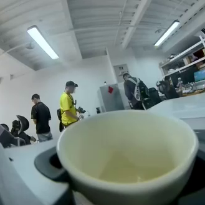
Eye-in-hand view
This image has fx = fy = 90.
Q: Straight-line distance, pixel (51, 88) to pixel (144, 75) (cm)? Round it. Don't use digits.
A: Three hundred eleven centimetres.
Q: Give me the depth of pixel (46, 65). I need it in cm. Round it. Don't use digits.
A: Three hundred one centimetres.
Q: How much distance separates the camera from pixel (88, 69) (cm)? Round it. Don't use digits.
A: Three hundred two centimetres.
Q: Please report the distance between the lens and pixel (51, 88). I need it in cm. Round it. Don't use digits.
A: Two hundred ninety-six centimetres.
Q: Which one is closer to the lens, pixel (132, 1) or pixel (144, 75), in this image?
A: Pixel (132, 1).
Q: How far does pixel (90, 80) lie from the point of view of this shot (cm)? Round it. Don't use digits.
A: Three hundred centimetres.
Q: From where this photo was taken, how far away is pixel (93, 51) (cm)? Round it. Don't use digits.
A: Three hundred eleven centimetres.
